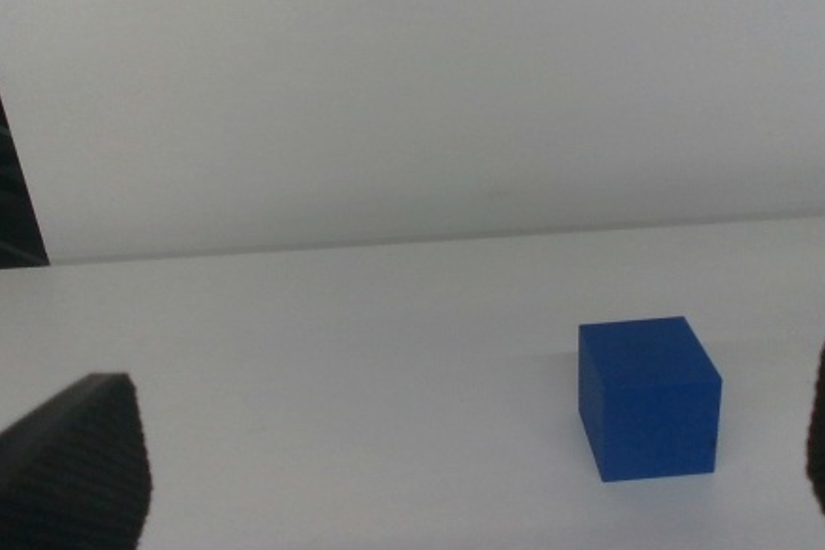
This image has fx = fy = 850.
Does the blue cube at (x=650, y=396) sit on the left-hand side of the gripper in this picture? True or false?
False

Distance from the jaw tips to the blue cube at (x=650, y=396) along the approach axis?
Around 0.200 metres

